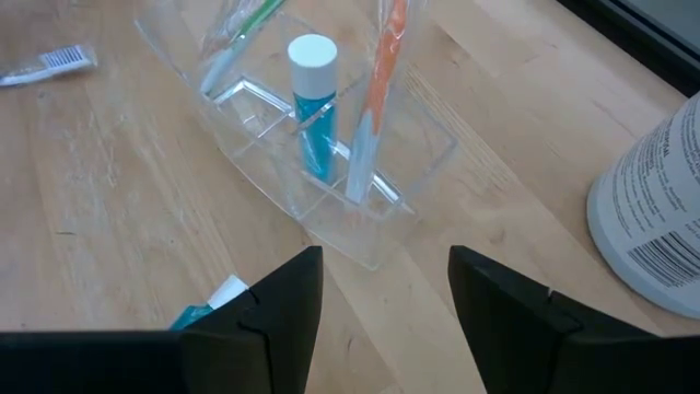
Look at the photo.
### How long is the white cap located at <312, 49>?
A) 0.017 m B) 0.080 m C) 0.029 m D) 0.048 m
C)

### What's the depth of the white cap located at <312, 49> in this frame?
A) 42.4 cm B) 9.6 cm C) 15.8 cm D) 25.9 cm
C)

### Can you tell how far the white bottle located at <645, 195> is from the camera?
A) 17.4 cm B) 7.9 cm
A)

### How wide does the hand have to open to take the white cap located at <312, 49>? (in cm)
2.0 cm

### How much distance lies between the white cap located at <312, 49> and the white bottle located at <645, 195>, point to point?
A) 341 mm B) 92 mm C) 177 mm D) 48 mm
C)

